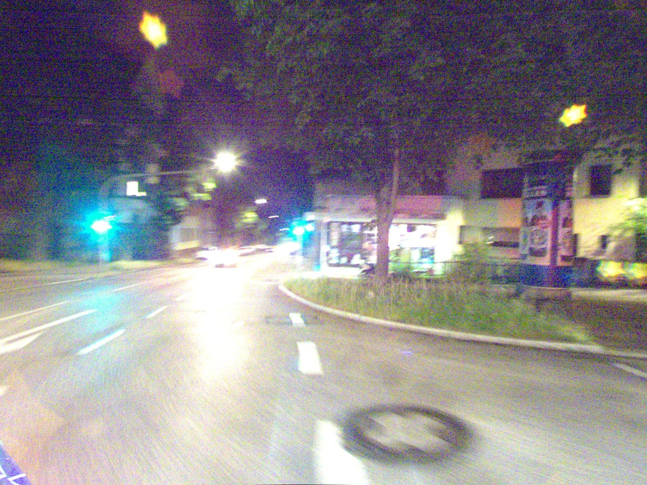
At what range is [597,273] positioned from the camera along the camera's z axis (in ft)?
51.1

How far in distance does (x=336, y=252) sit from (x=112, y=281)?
33.9 ft

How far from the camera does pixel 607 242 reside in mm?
16125

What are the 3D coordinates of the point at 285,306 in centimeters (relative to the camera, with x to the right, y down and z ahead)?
(-104, 167, 1077)

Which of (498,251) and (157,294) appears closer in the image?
(157,294)

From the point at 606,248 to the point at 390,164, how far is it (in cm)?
1049

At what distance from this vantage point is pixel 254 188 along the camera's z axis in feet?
207

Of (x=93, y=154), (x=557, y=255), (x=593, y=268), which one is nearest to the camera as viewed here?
(x=557, y=255)

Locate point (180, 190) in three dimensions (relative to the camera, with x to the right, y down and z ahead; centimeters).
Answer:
(-1116, -393, 3091)

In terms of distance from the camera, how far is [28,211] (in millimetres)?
29212

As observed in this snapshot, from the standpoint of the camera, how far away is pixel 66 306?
984cm

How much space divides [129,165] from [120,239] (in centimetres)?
572

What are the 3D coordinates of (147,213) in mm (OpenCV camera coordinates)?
(-15528, -2470, 34893)

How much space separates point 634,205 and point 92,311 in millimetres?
16835

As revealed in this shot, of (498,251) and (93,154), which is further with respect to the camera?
(93,154)

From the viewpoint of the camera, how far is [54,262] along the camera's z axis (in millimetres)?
24008

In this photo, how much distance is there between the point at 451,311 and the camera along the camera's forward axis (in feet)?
26.1

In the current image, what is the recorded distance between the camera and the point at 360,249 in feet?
63.8

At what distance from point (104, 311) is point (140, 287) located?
602 centimetres

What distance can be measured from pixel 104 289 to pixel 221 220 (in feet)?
150

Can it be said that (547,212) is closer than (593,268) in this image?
Yes

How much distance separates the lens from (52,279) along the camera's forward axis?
672 inches

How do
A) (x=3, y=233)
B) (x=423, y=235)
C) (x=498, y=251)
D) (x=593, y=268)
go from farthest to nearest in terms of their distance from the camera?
1. (x=3, y=233)
2. (x=423, y=235)
3. (x=498, y=251)
4. (x=593, y=268)
